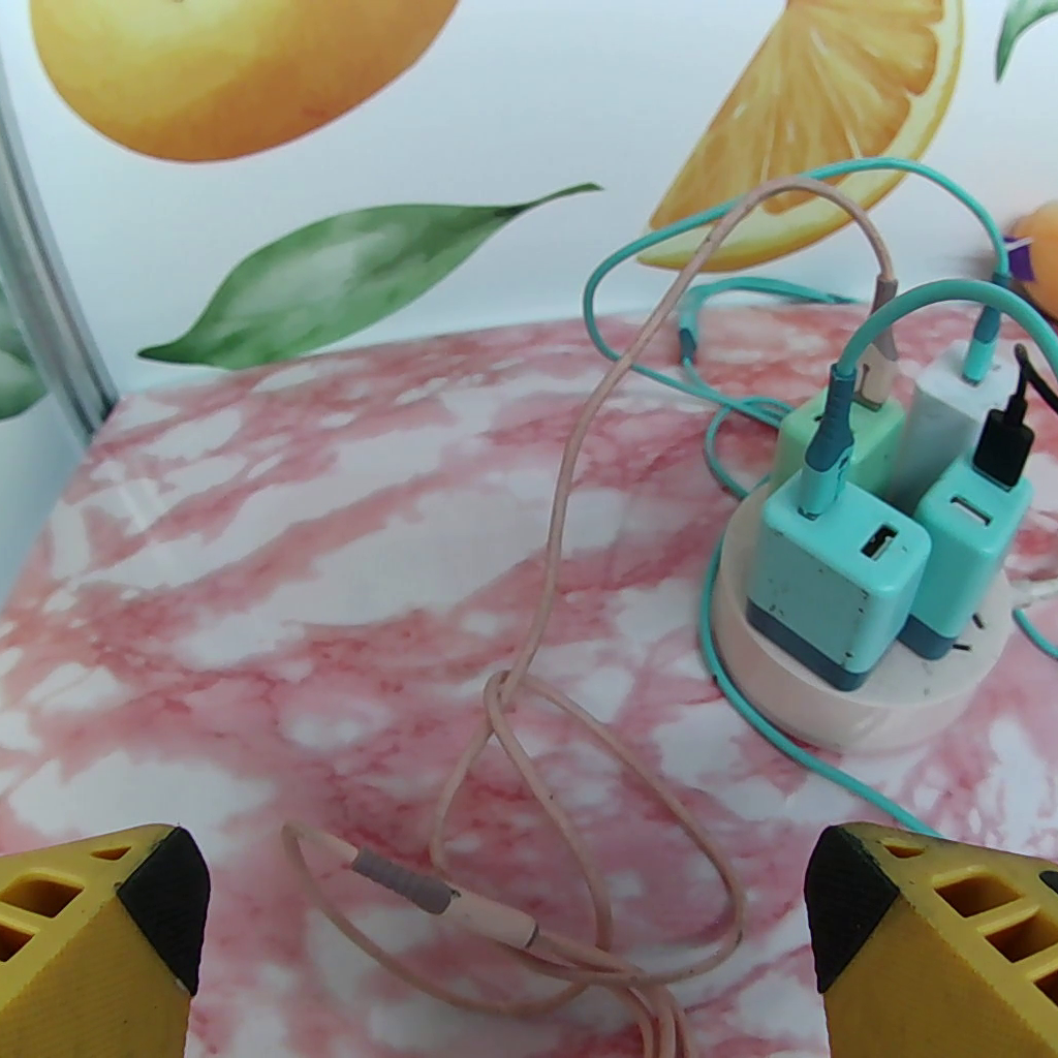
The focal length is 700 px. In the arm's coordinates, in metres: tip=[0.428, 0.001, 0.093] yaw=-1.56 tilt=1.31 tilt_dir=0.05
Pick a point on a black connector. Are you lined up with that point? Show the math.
Black connector: pixel (1002, 447)
Spot straight below the gripper: (523, 967)
Offset right in the image ≈ 0.139 m
Offset up in the image ≈ 0.079 m
Image right, in the arm's axes = (cos(yaw), sin(yaw)) = (cos(-1.56), sin(-1.56)) = (0.011, -1.000)
Image up, in the arm's axes = (-sin(yaw), cos(yaw)) = (1.000, 0.011)
Move = offset right × image right + offset up × image up = 0.139 × (0.011, -1.000) + 0.079 × (1.000, 0.011) = (0.081, -0.138) m
Target = tip + move = (0.428, 0.001) + (0.081, -0.138) = (0.509, -0.137) m
Length of the move = √(0.081² + (-0.138)²) = 0.160 m
Lined up (within 0.02 m)? 0.160 ≥ 0.02, so no
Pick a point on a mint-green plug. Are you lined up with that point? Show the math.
Mint-green plug: pixel (882, 442)
Spot straight below the gripper: (523, 967)
Offset right in the image ≈ 0.114 m
Offset up in the image ≈ 0.101 m
Image right, in the arm's axes = (cos(yaw), sin(yaw)) = (cos(-1.56), sin(-1.56)) = (0.011, -1.000)
Image up, in the arm's axes = (-sin(yaw), cos(yaw)) = (1.000, 0.011)
Move = offset right × image right + offset up × image up = 0.114 × (0.011, -1.000) + 0.101 × (1.000, 0.011) = (0.102, -0.113) m
Target = tip + move = (0.428, 0.001) + (0.102, -0.113) = (0.530, -0.112) m
Length of the move = √(0.102² + (-0.113)²) = 0.152 m
Lined up (within 0.02 m)? 0.152 ≥ 0.02, so no
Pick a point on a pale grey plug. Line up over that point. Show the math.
Pale grey plug: pixel (940, 425)
Spot straight below the gripper: (523, 967)
Offset right in the image ≈ 0.137 m
Offset up in the image ≈ 0.106 m
Image right, in the arm's axes = (cos(yaw), sin(yaw)) = (cos(-1.56), sin(-1.56)) = (0.011, -1.000)
Image up, in the arm's axes = (-sin(yaw), cos(yaw)) = (1.000, 0.011)
Move = offset right × image right + offset up × image up = 0.137 × (0.011, -1.000) + 0.106 × (1.000, 0.011) = (0.108, -0.136) m
Target = tip + move = (0.428, 0.001) + (0.108, -0.136) = (0.536, -0.135) m
Length of the move = √(0.108² + (-0.136)²) = 0.174 m
Already lined up (within 0.02 m)? 0.174 ≥ 0.02, so no
